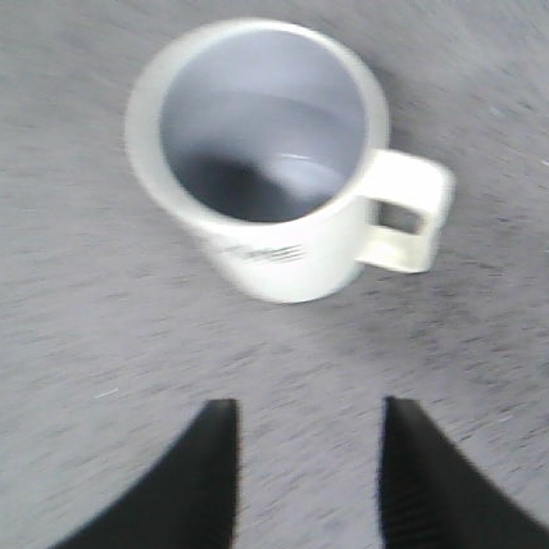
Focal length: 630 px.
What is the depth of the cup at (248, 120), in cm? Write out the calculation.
Actual span ≈ 13.0 cm
Endpoints: (176, 41), (383, 267)
Apparent span = √((383 − 176)² + (267 − 41)²) = 306 px
Depth = focal length × actual span ÷ apparent span = 630 × 13.0 ÷ 306 = 26.8 cm
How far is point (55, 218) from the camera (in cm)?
32.2
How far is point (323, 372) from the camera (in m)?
0.29
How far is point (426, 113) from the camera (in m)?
0.33
